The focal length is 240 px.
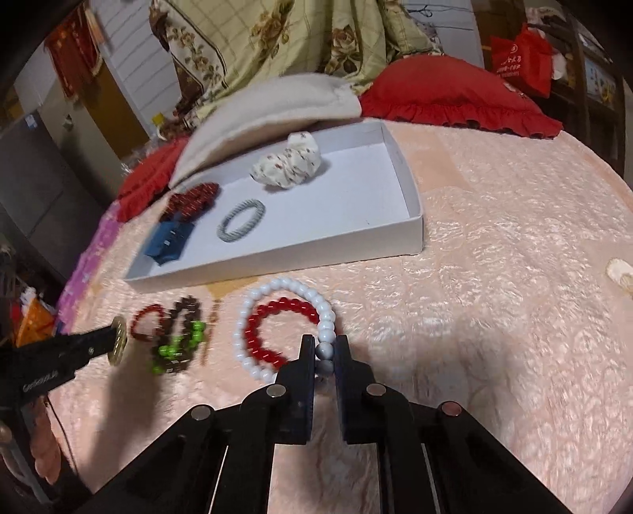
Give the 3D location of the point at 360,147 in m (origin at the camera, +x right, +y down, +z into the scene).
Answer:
(0.056, -0.179, 0.289)

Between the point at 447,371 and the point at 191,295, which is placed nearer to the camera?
the point at 447,371

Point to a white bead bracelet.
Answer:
(277, 285)

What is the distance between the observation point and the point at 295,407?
0.072 m

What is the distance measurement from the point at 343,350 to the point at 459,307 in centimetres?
8.4

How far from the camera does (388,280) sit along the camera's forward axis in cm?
16.3

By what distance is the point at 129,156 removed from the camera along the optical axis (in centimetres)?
71.3

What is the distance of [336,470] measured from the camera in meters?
0.102

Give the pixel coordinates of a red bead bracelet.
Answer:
[277, 307]

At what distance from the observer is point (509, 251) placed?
5.57 inches

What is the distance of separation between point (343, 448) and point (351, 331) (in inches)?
2.83

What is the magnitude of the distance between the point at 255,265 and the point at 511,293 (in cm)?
19.1

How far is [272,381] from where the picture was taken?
0.461ft

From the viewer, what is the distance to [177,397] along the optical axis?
15.8cm

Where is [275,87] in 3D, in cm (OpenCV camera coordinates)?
(-8.1, -36.9, 35.2)

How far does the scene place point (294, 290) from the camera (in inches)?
6.88

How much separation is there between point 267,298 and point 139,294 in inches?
8.41

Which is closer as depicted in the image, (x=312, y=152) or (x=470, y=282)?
(x=470, y=282)

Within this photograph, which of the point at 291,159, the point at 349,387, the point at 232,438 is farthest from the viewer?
the point at 291,159
